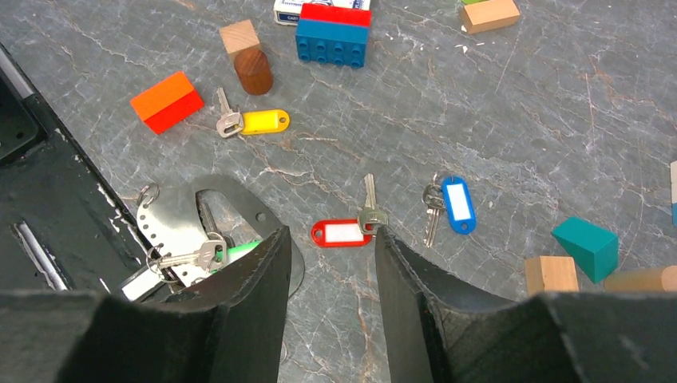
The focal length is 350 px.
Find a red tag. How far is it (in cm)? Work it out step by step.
Position in the image: (334, 233)
Edges: (310, 234), (361, 232)
Apparent size = √((361 − 310)² + (234 − 232)²) = 51 px
Actual size ≈ 4.0 cm
Distance from the camera = focal length × actual size ÷ apparent size = 350 × 4.0 ÷ 51 = 27.5 cm
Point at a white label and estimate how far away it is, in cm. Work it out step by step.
Position in the image: (454, 189)
Edges: (454, 184), (462, 219)
Apparent size = √((462 − 454)² + (219 − 184)²) = 36 px
Actual size ≈ 2.9 cm
Distance from the camera = focal length × actual size ÷ apparent size = 350 × 2.9 ÷ 36 = 28.2 cm
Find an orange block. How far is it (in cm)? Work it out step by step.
Position in the image: (170, 101)
Edges: (141, 119), (192, 87)
Apparent size = √((192 − 141)² + (119 − 87)²) = 60 px
Actual size ≈ 5.0 cm
Distance from the camera = focal length × actual size ÷ apparent size = 350 × 5.0 ÷ 60 = 29.2 cm
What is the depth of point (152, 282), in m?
0.26
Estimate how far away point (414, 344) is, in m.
0.07
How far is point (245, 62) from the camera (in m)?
0.29
